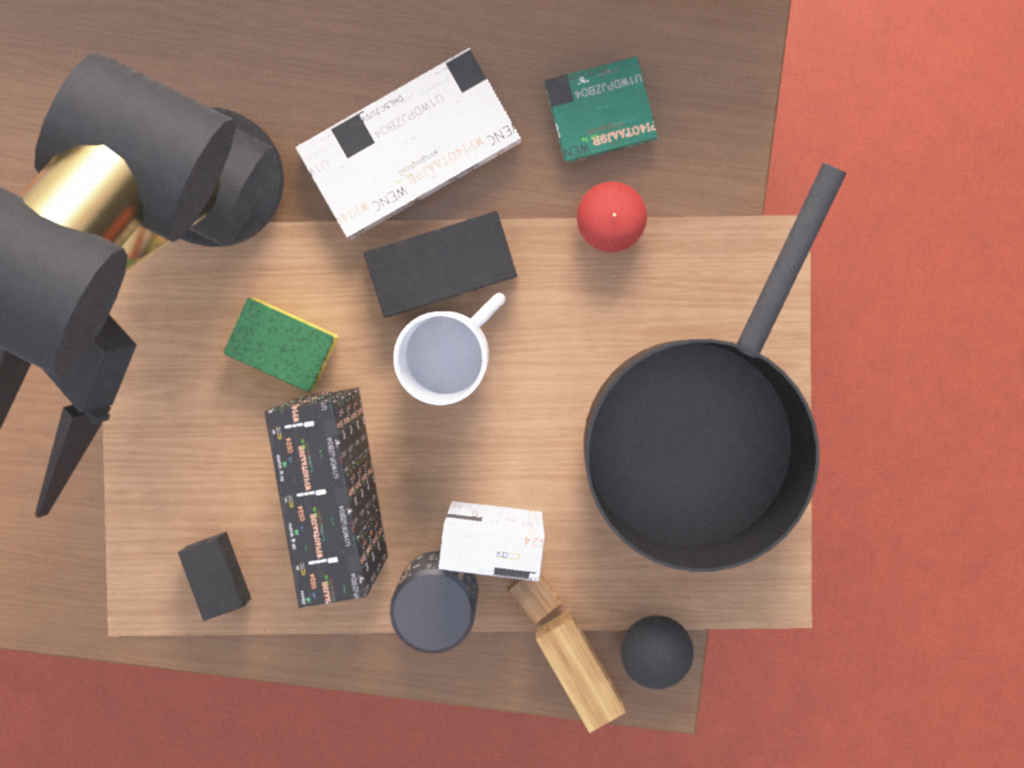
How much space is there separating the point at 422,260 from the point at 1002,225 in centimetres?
97.0

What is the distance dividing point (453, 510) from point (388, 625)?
0.483ft

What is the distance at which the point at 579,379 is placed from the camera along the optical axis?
1.480 meters

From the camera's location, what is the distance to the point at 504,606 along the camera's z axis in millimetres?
1490

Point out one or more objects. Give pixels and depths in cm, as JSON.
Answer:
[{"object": "block", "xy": [214, 576], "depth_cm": 144.5}]

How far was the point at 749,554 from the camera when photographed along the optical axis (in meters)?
1.385

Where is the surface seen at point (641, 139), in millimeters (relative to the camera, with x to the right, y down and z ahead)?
(116, -220, 1443)

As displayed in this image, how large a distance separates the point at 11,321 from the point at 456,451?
54.9 cm

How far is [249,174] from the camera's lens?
1332mm

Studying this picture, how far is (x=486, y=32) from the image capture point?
1468mm

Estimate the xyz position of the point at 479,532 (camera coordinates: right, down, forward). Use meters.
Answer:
(-0.027, 0.122, 1.322)

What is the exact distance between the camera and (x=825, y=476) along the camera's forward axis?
6.874 ft

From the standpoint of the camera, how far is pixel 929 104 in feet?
6.797

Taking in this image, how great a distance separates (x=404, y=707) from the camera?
6.929 ft

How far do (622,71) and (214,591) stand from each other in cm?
59.4

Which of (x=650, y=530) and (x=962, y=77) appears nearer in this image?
(x=650, y=530)

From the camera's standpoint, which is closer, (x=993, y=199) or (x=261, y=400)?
(x=261, y=400)
